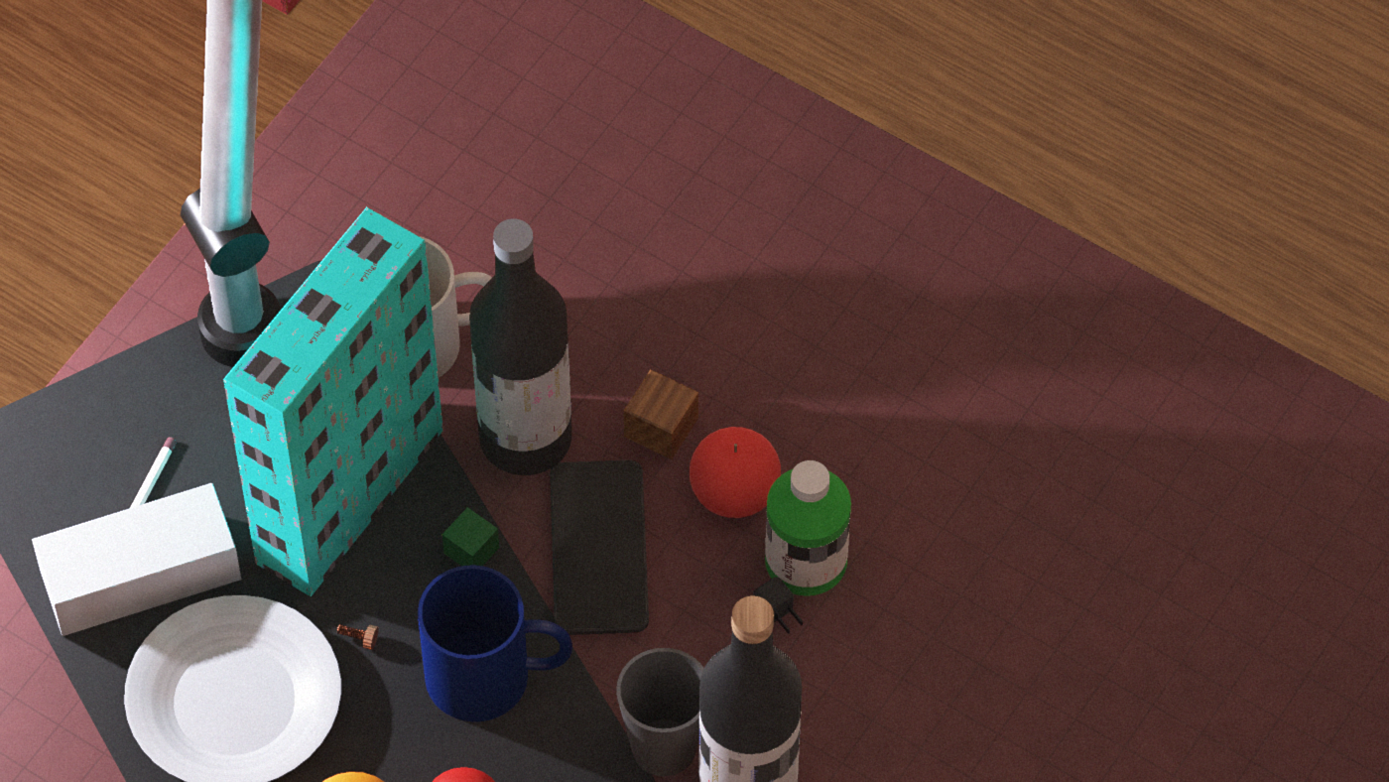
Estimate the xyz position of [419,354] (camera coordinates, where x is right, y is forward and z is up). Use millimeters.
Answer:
(-216, 3478, 28)

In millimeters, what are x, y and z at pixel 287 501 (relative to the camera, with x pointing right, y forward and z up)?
(-314, 3412, -85)

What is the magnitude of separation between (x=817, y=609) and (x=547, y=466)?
252mm

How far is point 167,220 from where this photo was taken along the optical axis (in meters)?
4.72

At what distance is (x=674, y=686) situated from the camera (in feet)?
11.28

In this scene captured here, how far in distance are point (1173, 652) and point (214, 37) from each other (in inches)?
35.44

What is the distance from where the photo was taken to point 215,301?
359.1cm

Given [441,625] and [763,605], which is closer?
[763,605]

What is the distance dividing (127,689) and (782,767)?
529mm

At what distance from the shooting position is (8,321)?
15.287ft

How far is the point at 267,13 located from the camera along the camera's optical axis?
486.2cm

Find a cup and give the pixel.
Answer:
(661, 709)

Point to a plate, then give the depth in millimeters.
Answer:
[232, 691], 3489 millimeters

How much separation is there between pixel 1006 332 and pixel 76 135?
1467 mm

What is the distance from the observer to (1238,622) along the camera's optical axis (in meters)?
3.53

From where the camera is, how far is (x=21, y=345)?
15.236 ft

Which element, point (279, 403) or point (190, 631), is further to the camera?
point (190, 631)

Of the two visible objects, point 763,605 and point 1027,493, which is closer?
point 763,605

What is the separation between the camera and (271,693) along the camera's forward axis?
3488 millimetres
